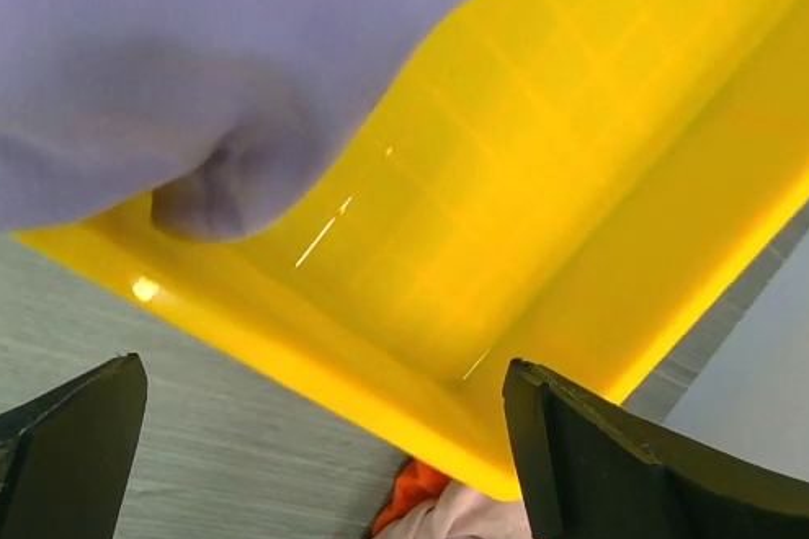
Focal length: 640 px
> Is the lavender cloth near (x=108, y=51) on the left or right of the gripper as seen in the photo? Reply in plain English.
Relative to the gripper, the lavender cloth near (x=108, y=51) is on the left.
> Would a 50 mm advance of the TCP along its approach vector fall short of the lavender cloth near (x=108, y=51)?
No
